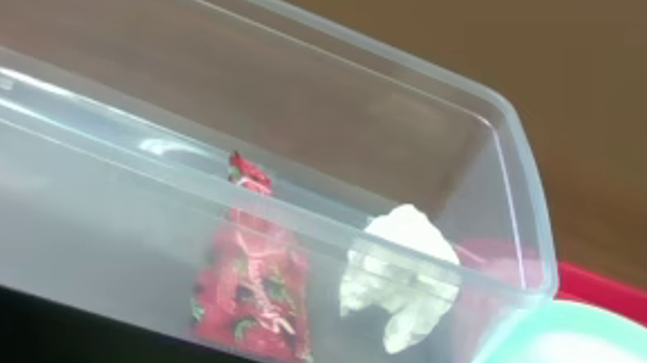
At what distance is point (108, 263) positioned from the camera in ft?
0.900

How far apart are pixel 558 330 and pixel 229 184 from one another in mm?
234

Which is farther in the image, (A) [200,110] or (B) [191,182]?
(A) [200,110]

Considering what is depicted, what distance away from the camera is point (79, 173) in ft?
0.830

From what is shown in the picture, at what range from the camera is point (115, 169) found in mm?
247

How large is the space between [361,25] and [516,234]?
0.328 metres

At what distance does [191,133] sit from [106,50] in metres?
0.066

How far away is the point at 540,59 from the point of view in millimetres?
593

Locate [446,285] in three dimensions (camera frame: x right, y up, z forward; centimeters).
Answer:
(4.4, -3.7, 25.6)

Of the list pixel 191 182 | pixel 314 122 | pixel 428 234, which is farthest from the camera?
pixel 314 122

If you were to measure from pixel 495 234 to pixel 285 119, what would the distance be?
0.152 m

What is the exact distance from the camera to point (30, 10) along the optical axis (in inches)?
16.31

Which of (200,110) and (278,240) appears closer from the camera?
(278,240)

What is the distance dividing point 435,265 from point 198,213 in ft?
0.274

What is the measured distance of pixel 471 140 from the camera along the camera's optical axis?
41.0 cm

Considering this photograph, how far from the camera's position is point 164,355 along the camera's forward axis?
0.879 feet

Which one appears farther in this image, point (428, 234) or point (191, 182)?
point (428, 234)

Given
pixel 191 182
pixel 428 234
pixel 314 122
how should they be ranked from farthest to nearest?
pixel 314 122, pixel 428 234, pixel 191 182

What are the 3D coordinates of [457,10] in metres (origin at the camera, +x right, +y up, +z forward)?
(0.110, 0.139, 0.580)

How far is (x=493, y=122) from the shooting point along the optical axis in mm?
392

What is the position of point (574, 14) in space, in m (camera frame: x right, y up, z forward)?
(0.204, 0.135, 0.569)

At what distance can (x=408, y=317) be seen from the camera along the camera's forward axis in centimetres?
26.7

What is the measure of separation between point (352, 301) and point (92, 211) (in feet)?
0.318
